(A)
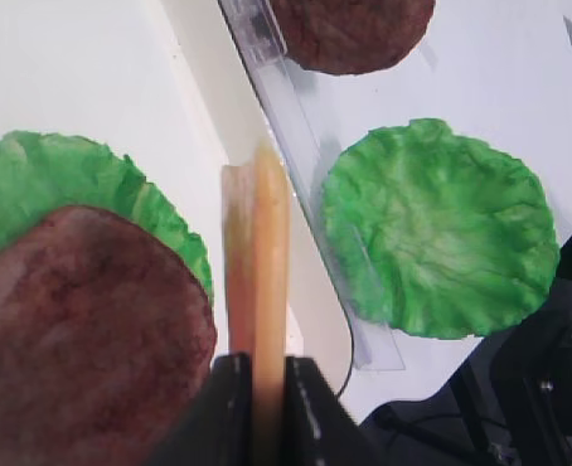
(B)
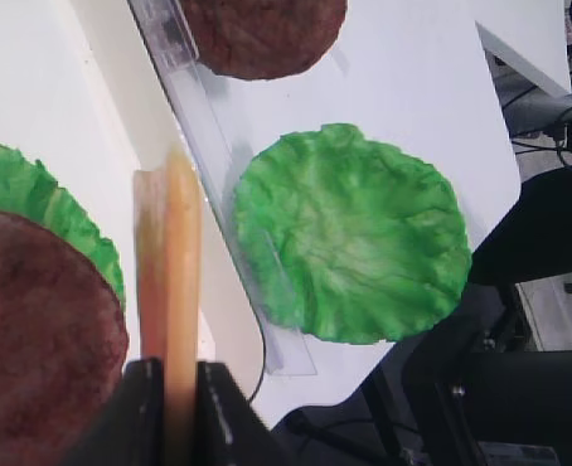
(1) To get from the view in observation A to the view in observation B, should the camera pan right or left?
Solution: right
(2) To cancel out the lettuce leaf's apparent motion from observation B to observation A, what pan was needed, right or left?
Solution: right
